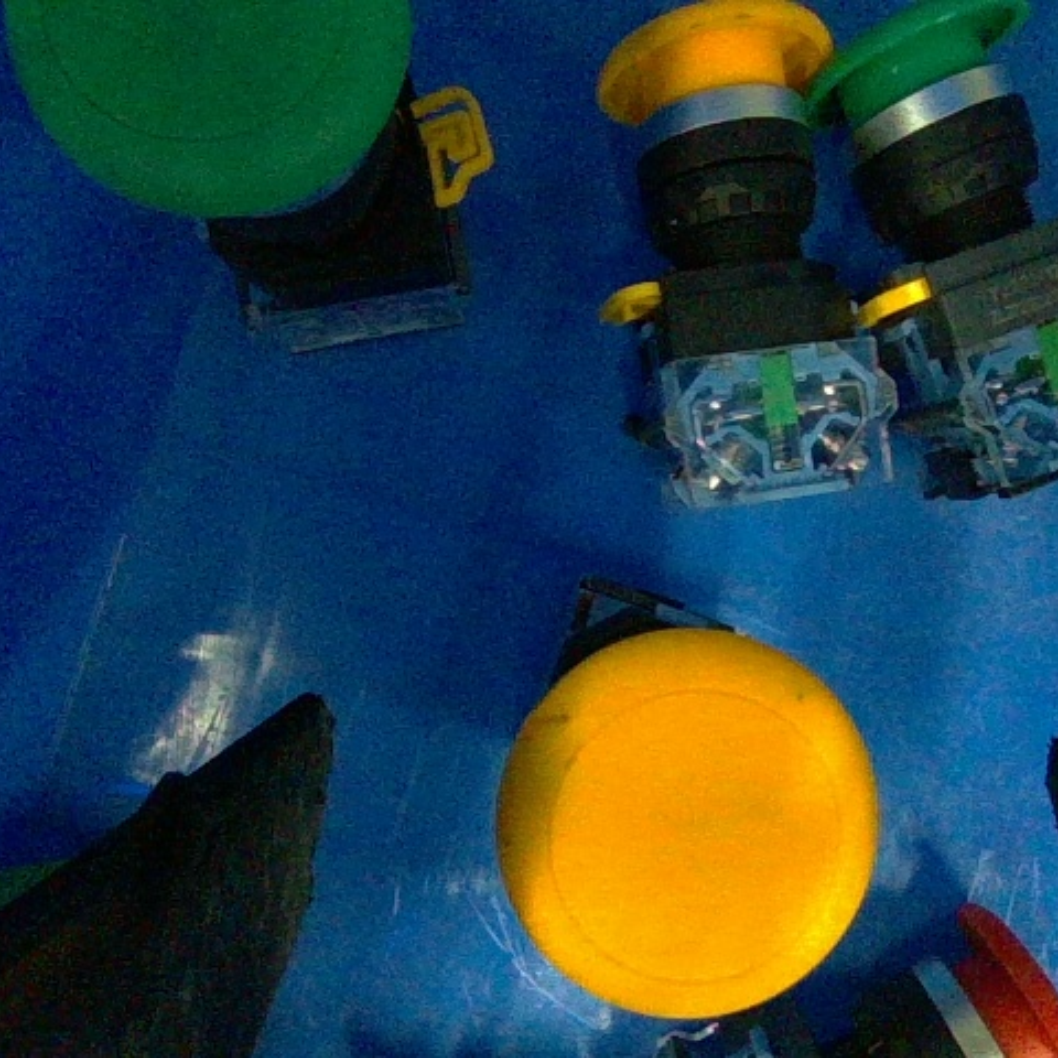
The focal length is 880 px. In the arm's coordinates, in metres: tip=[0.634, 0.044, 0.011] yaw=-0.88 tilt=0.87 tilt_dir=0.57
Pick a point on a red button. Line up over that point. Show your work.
Red button: pixel (979, 995)
Spot straight below the gripper: (679, 724)
Error right in the image ≈ 0.060 m
Error up in the image ≈ -0.035 m
Image right, in the arm's axes = (cos(yaw), sin(yaw)) = (cos(-0.88), sin(-0.88)) = (0.637, -0.771)
Image up, in the arm's axes = (-sin(yaw), cos(yaw)) = (0.771, 0.637)
Move = error right × image right + error up × image up = 0.060 × (0.637, -0.771) + (-0.035) × (0.771, 0.637) = (0.011, -0.069) m
Target = tip + move = (0.634, 0.044) + (0.011, -0.069) = (0.645, -0.025) m
Distance to move = √(0.011² + (-0.069)²) = 0.070 m
Lined up before moving (within 0.02 m)? 0.070 ≥ 0.02, so no
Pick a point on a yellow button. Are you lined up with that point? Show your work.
Yellow button: pixel (688, 823)
Spot straight below the gripper: (679, 724)
Error right in the image ≈ -0.003 m
Error up in the image ≈ -0.012 m
Image right, in the arm's axes = (cos(yaw), sin(yaw)) = (cos(-0.88), sin(-0.88)) = (0.637, -0.771)
Image up, in the arm's axes = (-sin(yaw), cos(yaw)) = (0.771, 0.637)
Move = error right × image right + error up × image up = -0.003 × (0.637, -0.771) + (-0.012) × (0.771, 0.637) = (-0.011, -0.005) m
Target = tip + move = (0.634, 0.044) + (-0.011, -0.005) = (0.623, 0.039) m
Distance to move = √((-0.011)² + (-0.005)²) = 0.012 m
Lined up (within 0.02 m)? 0.012 < 0.02, so yes
